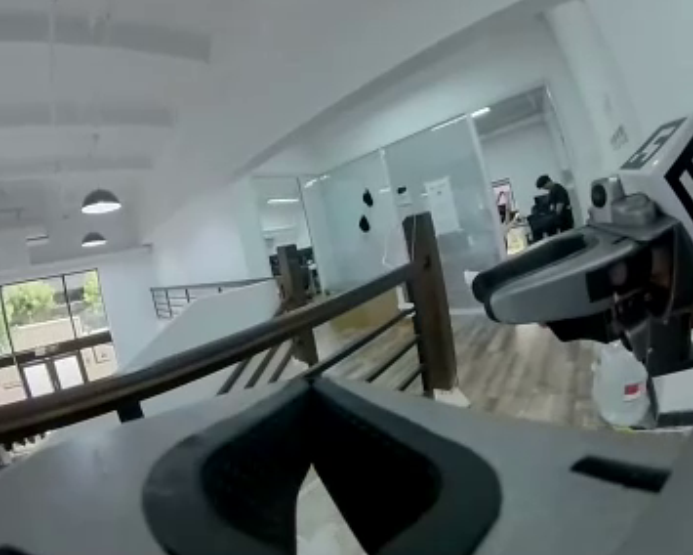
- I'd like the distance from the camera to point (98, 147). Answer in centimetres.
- The camera is 356.4 cm from point (98, 147).
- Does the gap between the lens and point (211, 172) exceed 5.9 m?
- no
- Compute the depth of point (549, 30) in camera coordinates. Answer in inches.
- It's roughly 85.7 in from the lens.
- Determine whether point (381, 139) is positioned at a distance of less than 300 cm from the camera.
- no
